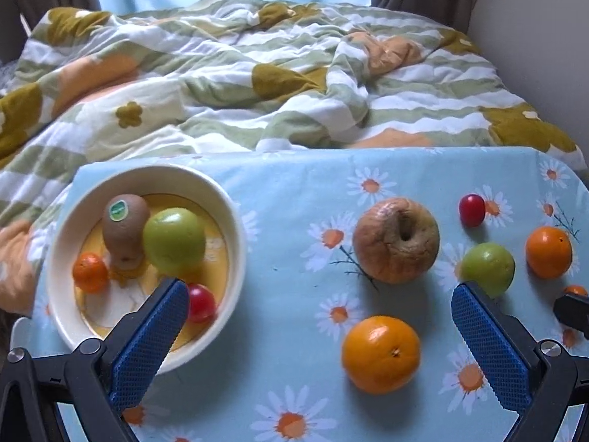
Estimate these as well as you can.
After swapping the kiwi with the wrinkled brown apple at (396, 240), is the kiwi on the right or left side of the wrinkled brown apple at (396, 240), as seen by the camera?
right

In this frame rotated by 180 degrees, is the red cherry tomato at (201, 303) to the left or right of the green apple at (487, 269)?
right

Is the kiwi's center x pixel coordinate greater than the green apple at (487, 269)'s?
no

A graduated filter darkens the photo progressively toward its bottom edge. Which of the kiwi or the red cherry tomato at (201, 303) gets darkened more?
the red cherry tomato

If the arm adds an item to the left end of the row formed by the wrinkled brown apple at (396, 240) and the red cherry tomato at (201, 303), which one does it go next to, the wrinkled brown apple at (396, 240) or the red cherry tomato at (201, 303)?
the red cherry tomato

